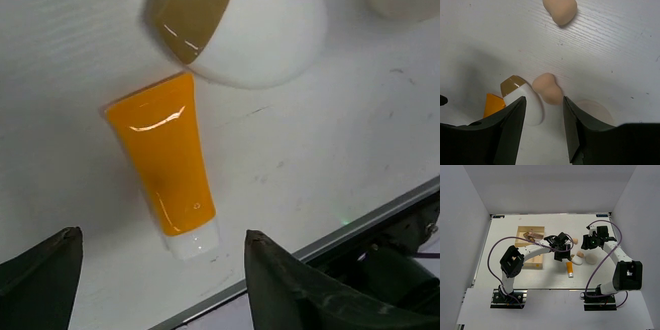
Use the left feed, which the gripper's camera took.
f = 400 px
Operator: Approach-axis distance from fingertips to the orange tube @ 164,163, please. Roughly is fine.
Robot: Looks like 6cm.
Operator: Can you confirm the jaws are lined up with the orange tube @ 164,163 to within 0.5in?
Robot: No
